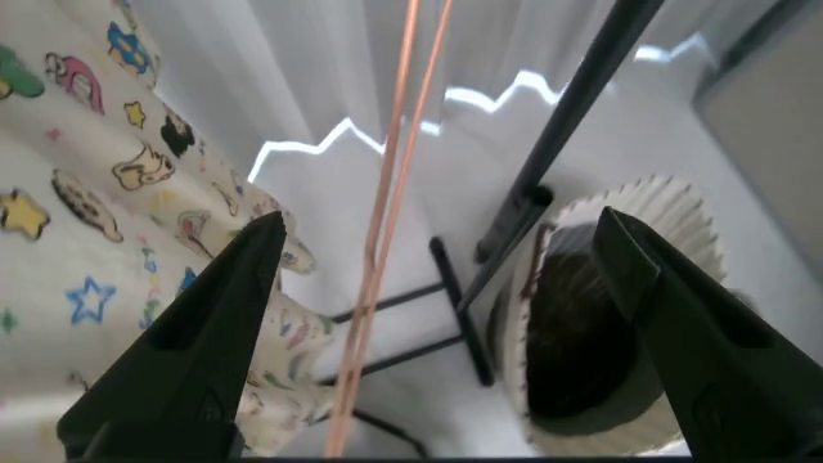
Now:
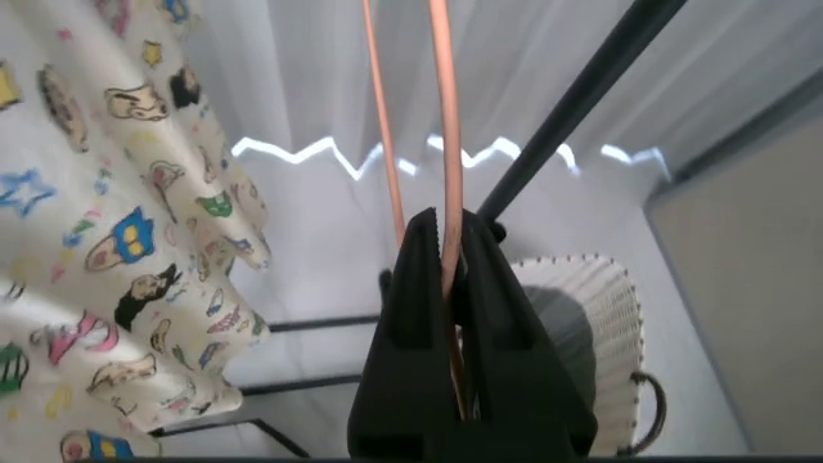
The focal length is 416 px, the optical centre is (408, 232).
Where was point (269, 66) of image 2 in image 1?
[268, 66]
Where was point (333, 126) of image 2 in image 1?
[347, 106]
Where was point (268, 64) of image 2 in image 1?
[266, 65]
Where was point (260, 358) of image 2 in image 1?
[335, 348]
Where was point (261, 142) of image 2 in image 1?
[283, 141]
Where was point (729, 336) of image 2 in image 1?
[818, 224]
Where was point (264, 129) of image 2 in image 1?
[281, 129]
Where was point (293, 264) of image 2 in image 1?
[343, 253]
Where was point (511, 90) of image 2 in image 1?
[521, 19]
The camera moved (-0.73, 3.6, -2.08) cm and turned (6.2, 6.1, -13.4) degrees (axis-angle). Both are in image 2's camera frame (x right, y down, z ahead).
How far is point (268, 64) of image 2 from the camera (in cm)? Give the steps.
Same point in image 1: (266, 65)
Lens distortion: small
With the camera's turn undone = (266, 65) rotated by (-6.2, -6.1, 13.4) degrees = (260, 77)
Parallax in y = 77 − 64 = 13 px
Pixels from centre = 77 − 232 = -155 px
Depth = (focal length × move down − pixels from centre × move ahead) / parallax = (416 × 3.6 − (-155) × (-2.08)) / 13 = (1497.6 − 322.4) / 13 = 1175.2 / 13 = 90.4 cm
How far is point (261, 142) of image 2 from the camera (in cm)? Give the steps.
Same point in image 1: (283, 141)
Lens distortion: small
With the camera's turn undone = (283, 141) rotated by (-6.2, -6.1, 13.4) degrees = (257, 153)
Parallax in y = 153 − 142 = 11 px
Pixels from centre = 153 − 232 = -79 px
Depth = (focal length × move down − pixels from centre × move ahead) / parallax = (416 × 3.6 − (-79) × (-2.08)) / 11 = (1497.6 − 164.32) / 11 = 1333.28 / 11 = 121.2 cm
